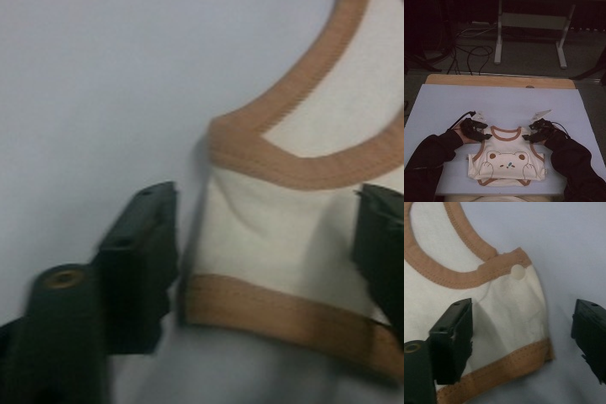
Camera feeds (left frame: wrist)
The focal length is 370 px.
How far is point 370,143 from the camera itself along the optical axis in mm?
114

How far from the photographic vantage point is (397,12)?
0.136 m

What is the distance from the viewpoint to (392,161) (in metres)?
0.111

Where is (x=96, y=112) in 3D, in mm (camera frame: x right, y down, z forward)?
(-35, -30, 126)

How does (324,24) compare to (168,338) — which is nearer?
(168,338)

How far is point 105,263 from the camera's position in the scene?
70 millimetres

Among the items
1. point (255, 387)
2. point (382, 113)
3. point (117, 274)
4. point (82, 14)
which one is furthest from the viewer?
point (82, 14)

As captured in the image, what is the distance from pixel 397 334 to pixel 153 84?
10.5 cm

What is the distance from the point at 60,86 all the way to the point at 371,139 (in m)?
0.106

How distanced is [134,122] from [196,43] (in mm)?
39

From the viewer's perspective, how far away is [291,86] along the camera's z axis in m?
0.125

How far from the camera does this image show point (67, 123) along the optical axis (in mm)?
124

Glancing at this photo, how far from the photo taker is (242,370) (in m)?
0.092

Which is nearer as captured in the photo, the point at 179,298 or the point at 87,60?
the point at 179,298

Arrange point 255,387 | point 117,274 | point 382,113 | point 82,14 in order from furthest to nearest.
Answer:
1. point 82,14
2. point 382,113
3. point 255,387
4. point 117,274

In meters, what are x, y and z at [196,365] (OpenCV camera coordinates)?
(-0.001, 0.041, 0.094)

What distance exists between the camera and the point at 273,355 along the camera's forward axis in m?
0.094

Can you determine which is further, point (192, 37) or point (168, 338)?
point (192, 37)

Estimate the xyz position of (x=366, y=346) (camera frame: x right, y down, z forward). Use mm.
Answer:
(40, 35, 87)

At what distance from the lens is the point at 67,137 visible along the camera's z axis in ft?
0.401

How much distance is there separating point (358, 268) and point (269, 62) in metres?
0.080
